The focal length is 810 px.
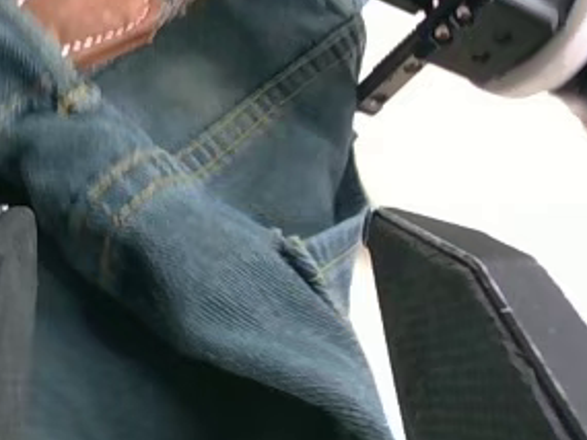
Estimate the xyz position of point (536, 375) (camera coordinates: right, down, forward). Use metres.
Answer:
(0.019, 0.012, 0.069)

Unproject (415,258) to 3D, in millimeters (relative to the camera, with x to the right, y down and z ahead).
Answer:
(12, 4, 89)

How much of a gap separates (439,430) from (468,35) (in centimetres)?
20.3

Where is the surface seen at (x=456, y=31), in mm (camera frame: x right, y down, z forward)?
(50, -59, 265)

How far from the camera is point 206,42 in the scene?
10.08 inches

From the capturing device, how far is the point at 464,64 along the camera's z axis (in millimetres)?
280

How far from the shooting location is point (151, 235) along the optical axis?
154mm

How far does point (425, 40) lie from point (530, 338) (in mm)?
212

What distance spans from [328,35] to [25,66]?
0.135 metres

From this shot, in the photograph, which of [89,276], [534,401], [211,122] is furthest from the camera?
[211,122]

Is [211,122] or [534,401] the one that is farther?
[211,122]

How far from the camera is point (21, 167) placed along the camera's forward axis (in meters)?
0.163

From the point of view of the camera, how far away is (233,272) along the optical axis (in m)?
0.160

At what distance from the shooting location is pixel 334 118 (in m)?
0.274

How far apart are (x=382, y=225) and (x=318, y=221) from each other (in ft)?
0.493

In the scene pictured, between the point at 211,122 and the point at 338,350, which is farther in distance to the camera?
the point at 211,122

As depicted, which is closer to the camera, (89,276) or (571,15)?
(89,276)

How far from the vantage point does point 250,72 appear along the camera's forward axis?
260 millimetres

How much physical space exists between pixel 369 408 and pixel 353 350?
19 mm

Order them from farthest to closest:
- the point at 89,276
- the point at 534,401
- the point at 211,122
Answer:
the point at 211,122 > the point at 89,276 > the point at 534,401

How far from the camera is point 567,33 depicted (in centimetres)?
26.9

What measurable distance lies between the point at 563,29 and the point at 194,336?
177 millimetres

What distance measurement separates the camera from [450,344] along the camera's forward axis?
0.081m
